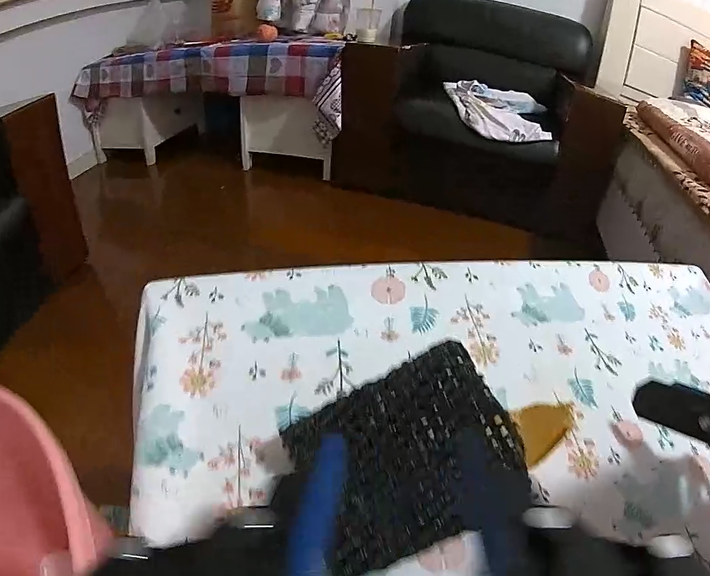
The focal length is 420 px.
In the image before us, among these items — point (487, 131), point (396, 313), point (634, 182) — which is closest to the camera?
point (396, 313)

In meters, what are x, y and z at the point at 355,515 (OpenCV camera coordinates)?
(-0.002, 0.093, 0.154)

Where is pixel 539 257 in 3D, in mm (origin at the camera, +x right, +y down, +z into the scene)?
(573, -107, 1228)

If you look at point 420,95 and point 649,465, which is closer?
point 649,465

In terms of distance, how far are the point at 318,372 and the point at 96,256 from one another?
4.081 feet

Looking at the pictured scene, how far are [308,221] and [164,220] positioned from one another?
50.6 centimetres

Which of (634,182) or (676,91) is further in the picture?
(676,91)

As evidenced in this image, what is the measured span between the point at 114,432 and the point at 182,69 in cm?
134.1

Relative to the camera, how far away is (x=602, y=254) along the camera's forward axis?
46.65 inches

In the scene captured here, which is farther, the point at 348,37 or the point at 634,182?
the point at 348,37

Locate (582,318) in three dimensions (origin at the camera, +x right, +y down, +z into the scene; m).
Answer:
(0.170, 0.021, 0.283)

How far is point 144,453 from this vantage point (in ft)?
0.577

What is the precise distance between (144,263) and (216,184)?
20.84 inches

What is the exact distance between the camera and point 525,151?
115.9 cm

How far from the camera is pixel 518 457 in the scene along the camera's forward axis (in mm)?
155

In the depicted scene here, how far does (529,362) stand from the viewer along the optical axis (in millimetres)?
248

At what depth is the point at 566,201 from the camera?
1.235 m

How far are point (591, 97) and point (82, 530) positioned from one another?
1393mm

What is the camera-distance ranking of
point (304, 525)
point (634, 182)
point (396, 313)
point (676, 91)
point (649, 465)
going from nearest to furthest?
point (304, 525) < point (649, 465) < point (396, 313) < point (634, 182) < point (676, 91)

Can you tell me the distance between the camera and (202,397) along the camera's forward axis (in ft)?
0.692

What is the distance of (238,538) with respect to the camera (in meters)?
0.070

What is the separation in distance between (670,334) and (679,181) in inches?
26.78

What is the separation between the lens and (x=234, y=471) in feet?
0.596
